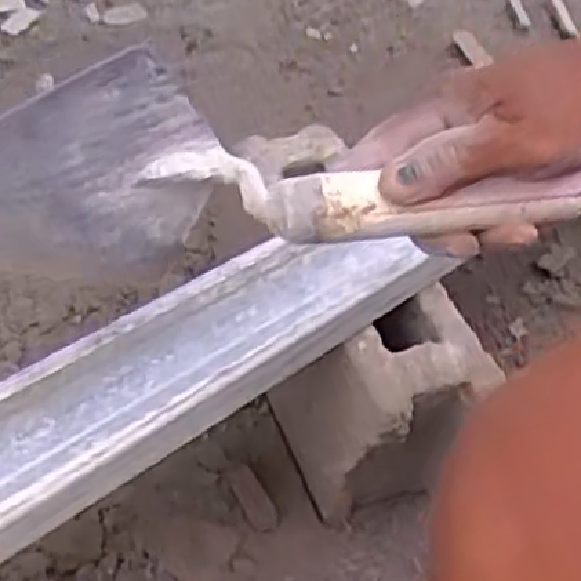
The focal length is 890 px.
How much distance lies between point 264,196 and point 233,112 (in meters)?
0.653

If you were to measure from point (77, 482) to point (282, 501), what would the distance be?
303 mm

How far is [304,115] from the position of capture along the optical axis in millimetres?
1091

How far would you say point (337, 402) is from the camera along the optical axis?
75.7cm

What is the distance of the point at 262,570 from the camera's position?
28.33 inches

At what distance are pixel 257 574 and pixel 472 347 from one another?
24.9 centimetres

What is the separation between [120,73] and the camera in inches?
15.28

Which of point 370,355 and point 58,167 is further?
point 370,355

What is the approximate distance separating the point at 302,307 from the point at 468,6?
0.820 metres

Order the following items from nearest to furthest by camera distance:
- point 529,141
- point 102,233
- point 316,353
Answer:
point 529,141 < point 102,233 < point 316,353

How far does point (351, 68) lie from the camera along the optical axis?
1143 millimetres

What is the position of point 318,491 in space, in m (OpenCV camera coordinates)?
(0.021, 0.164, 0.759)

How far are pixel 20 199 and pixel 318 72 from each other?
2.518 ft

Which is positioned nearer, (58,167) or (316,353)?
(58,167)

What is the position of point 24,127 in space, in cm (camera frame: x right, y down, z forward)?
(-11.9, -7.3, 38.4)

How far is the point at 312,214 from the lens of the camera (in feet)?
1.296

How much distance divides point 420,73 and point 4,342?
66.0 cm

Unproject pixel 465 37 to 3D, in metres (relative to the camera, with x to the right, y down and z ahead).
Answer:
(0.234, -0.338, 1.177)

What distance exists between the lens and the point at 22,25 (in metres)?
1.046

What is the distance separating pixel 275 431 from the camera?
76.1 cm

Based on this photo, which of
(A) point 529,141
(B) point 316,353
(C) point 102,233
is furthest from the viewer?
(B) point 316,353

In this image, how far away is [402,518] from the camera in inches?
29.35
